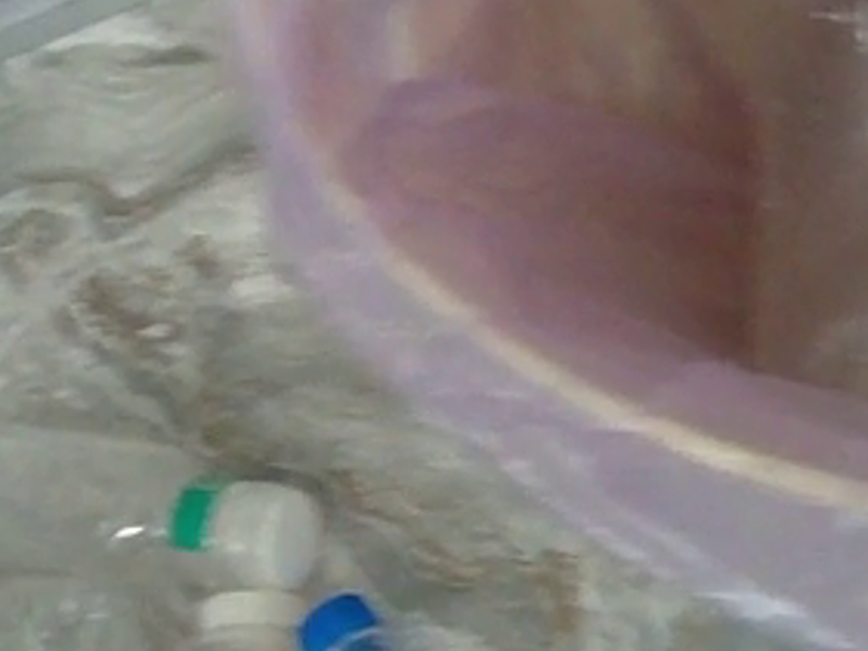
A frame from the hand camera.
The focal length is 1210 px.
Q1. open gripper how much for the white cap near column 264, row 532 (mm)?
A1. Close to 44 millimeters.

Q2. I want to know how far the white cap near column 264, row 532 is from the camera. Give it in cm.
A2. Its depth is about 45.6 centimeters.

